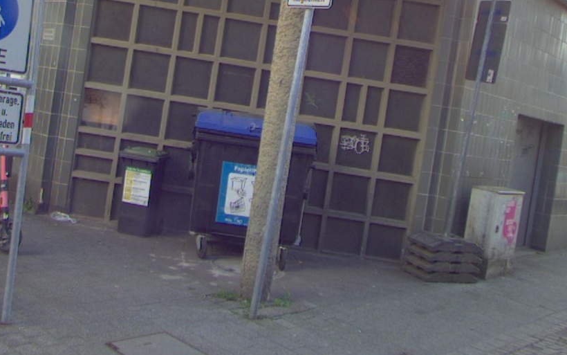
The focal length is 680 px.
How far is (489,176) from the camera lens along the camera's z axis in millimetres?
9038

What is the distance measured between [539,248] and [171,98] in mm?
6583

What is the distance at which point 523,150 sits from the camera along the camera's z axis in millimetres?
10841

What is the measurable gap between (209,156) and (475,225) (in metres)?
3.47

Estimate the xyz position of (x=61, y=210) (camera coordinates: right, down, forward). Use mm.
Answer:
(-2555, 364, 7642)

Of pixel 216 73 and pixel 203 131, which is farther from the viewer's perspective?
pixel 216 73

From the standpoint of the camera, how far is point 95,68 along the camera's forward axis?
7654 mm

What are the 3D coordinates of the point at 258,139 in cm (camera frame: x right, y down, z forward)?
(-26, -37, 684)

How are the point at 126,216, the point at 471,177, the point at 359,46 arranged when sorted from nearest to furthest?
the point at 126,216
the point at 359,46
the point at 471,177

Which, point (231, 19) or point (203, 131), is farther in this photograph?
point (231, 19)

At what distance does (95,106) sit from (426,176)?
3.93m

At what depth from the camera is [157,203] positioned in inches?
294

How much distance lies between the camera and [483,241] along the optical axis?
8.34m

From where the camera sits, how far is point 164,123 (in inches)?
306

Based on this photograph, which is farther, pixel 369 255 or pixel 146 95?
pixel 369 255

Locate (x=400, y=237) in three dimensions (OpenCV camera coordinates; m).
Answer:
(1.33, 0.65, 8.31)

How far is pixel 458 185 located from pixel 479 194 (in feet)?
2.14

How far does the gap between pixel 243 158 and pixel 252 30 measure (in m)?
1.78

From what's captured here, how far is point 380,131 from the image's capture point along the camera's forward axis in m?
8.08

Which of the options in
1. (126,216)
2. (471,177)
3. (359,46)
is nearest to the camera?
(126,216)

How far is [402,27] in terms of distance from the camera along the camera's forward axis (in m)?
8.04

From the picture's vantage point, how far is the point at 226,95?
7.87 metres

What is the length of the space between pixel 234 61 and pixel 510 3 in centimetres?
354
